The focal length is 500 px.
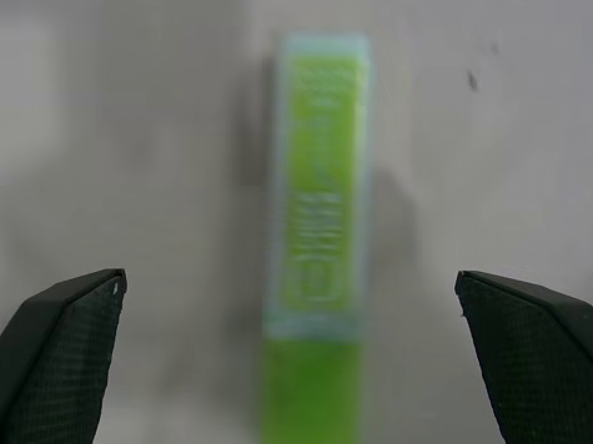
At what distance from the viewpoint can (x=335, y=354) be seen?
11.4cm

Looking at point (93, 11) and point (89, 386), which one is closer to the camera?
point (89, 386)

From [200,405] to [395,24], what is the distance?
11.1 centimetres

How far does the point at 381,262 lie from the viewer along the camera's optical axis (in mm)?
127

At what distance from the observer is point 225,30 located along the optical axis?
13.2cm

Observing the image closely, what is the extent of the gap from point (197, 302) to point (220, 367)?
18 millimetres

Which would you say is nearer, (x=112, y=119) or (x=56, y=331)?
(x=56, y=331)

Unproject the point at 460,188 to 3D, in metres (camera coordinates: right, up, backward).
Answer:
(0.041, 0.008, -0.128)

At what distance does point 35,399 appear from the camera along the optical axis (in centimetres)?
6.0

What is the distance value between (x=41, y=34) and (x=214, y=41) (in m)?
0.048

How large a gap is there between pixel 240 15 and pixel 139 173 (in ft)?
0.163

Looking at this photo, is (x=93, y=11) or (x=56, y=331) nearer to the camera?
(x=56, y=331)

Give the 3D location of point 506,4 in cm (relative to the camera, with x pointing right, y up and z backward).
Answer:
(5.3, 5.5, -13.0)

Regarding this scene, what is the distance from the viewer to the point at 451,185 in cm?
12.8

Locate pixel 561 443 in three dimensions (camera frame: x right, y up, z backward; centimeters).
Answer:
(3.8, -3.2, -7.1)

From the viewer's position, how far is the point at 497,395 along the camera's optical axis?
0.089 metres

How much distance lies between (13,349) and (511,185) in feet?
0.379

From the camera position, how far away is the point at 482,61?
13.0 cm

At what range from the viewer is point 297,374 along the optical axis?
114 millimetres

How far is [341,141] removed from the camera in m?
0.115

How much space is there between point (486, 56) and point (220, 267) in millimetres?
86
